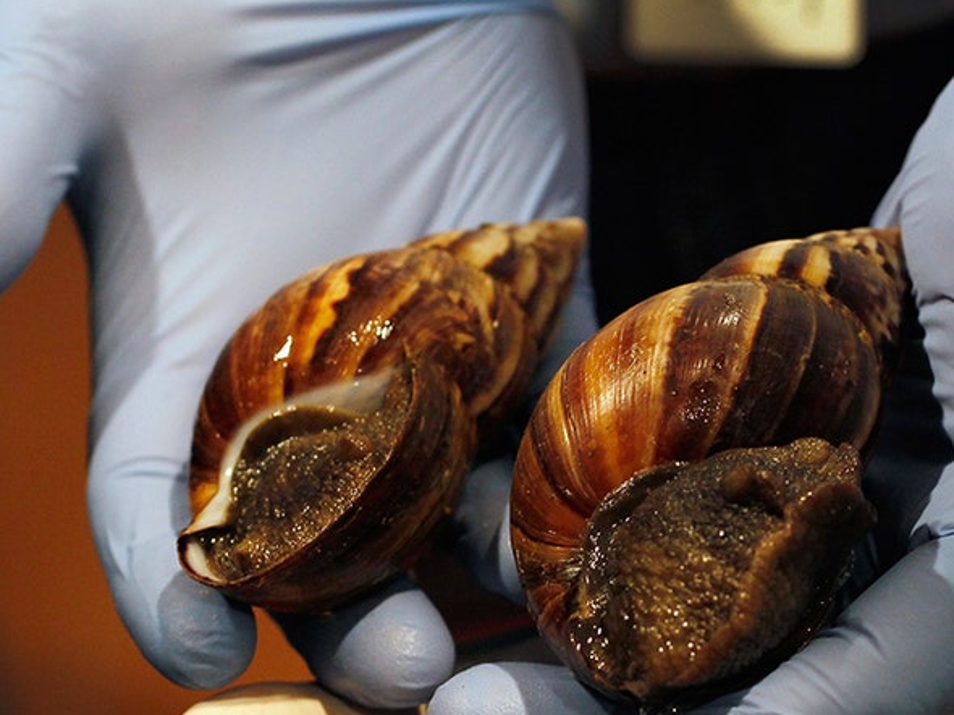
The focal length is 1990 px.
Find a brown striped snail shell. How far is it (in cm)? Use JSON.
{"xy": [707, 469], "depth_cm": 32.7}
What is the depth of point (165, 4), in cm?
42.6
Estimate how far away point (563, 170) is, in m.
0.447
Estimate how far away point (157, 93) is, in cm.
42.3
